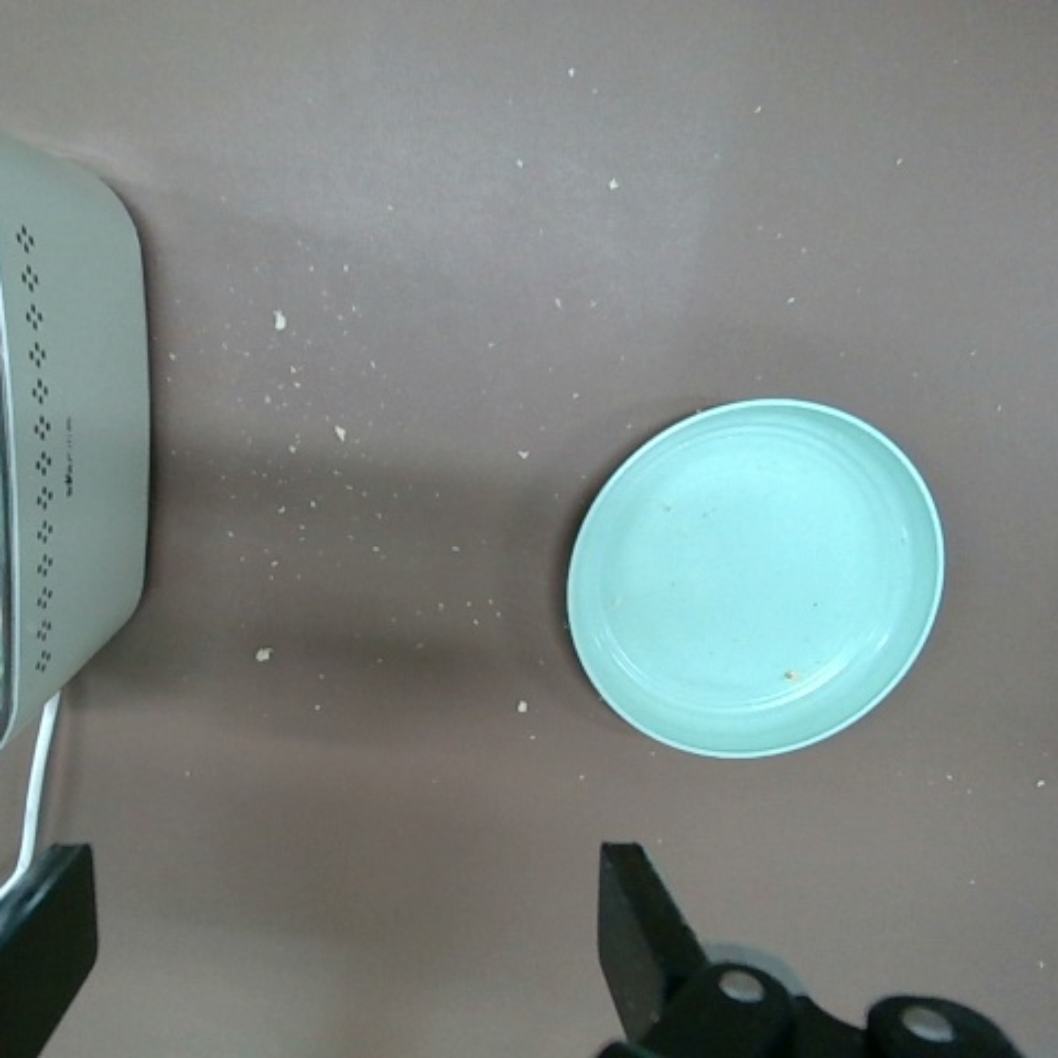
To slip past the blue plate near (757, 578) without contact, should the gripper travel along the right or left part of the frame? left
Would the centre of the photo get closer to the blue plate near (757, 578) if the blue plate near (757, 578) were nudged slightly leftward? yes
